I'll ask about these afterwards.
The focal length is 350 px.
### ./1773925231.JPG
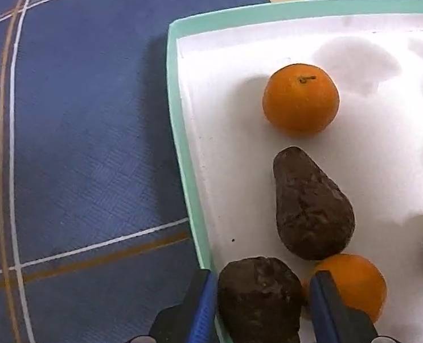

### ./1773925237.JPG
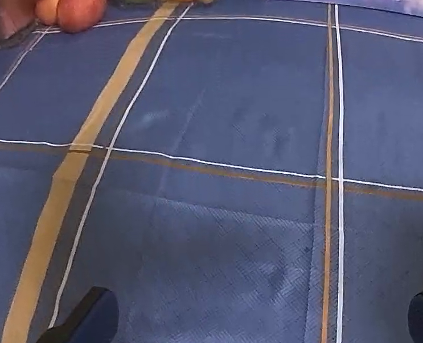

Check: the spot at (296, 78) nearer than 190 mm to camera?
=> No
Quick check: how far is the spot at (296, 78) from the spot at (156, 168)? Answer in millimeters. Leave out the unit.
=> 160
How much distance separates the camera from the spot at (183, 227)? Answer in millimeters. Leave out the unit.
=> 250
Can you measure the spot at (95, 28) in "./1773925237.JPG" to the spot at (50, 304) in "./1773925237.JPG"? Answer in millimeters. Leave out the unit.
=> 377
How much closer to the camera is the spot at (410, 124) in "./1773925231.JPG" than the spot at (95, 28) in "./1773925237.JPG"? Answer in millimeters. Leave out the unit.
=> 271
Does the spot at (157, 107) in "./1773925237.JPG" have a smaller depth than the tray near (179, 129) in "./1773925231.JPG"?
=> No
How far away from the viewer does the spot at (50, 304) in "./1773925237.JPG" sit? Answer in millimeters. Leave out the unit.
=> 227
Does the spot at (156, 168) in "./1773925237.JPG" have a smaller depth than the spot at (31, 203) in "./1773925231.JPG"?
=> No
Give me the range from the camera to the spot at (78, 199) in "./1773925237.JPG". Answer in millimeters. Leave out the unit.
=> 278
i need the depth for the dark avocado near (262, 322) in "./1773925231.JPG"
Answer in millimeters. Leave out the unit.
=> 116
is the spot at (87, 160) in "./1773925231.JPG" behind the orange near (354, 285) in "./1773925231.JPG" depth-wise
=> Yes
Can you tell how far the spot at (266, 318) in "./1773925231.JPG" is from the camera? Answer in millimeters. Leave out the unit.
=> 116
